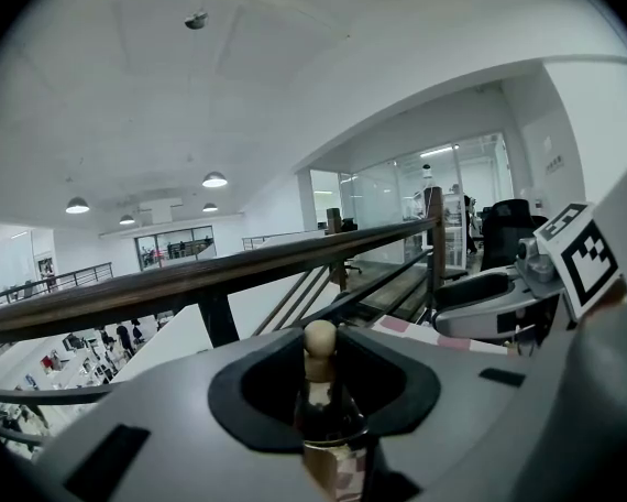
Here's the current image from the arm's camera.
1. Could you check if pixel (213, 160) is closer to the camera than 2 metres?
no
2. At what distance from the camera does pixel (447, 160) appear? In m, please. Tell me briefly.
The camera is 2.49 metres from pixel (447, 160).
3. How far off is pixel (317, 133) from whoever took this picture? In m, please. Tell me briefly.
The camera is 2.02 metres from pixel (317, 133).
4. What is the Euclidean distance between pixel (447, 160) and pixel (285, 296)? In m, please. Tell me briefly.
It's about 3.85 metres.
